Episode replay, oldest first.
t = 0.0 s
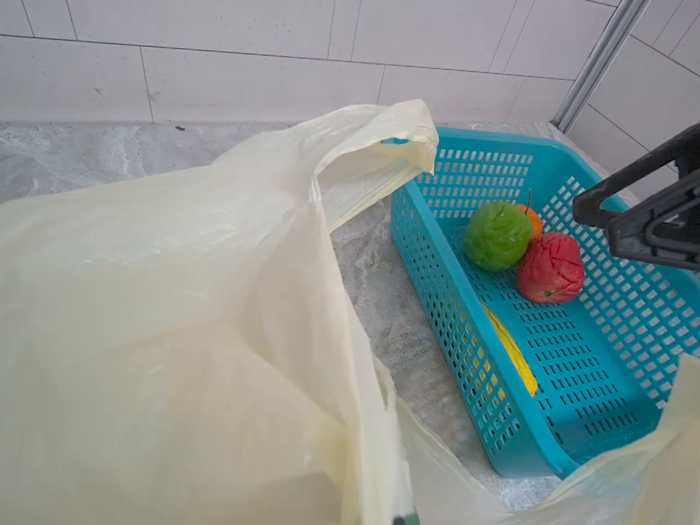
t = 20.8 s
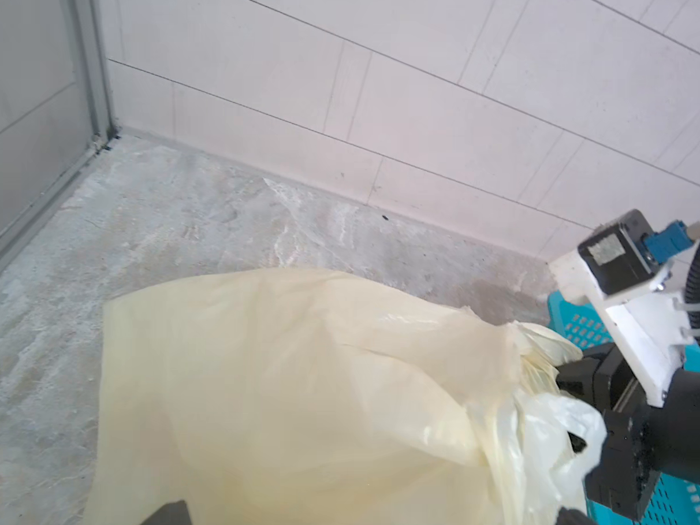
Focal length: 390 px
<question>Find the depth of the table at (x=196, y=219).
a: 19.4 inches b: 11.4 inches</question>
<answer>a</answer>
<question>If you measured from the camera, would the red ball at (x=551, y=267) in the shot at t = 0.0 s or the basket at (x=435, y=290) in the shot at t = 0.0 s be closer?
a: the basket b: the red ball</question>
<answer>a</answer>
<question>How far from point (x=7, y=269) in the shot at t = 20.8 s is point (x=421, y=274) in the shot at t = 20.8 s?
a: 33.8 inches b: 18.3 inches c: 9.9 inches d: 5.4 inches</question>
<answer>b</answer>
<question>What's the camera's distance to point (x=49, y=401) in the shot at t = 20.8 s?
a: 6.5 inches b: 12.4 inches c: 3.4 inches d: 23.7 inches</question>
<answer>b</answer>
